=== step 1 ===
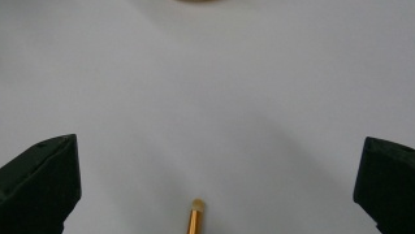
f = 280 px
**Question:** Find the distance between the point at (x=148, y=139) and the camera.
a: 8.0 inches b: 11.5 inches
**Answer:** a: 8.0 inches

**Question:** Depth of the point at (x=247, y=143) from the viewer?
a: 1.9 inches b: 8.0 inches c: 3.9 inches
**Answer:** b: 8.0 inches

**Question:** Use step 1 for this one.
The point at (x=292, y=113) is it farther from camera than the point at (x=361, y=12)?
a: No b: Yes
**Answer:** a: No

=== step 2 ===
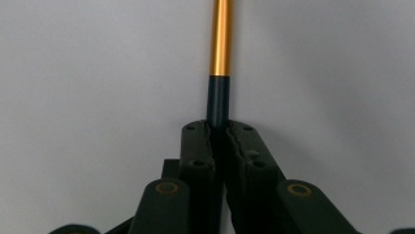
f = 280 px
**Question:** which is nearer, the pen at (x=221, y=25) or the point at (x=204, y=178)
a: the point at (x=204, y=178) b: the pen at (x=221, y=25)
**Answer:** a: the point at (x=204, y=178)

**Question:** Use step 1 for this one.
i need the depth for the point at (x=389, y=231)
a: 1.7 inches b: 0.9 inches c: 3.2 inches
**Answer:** c: 3.2 inches

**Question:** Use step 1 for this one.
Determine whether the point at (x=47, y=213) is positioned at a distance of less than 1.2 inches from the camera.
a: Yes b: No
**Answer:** b: No

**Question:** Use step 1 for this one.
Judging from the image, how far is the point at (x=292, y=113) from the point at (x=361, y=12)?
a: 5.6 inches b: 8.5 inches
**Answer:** a: 5.6 inches

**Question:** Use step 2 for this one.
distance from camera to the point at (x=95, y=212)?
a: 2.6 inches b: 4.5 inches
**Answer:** b: 4.5 inches

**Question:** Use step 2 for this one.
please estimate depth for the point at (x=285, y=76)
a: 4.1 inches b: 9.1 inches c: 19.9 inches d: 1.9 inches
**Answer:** a: 4.1 inches

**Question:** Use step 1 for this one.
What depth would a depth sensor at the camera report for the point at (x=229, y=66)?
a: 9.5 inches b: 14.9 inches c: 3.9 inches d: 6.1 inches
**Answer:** a: 9.5 inches

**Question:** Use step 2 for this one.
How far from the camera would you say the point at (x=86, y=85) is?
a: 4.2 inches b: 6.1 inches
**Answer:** a: 4.2 inches

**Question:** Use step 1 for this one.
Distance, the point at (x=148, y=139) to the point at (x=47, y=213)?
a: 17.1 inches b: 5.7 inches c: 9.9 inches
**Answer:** b: 5.7 inches

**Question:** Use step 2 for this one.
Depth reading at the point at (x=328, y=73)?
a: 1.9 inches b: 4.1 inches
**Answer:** b: 4.1 inches

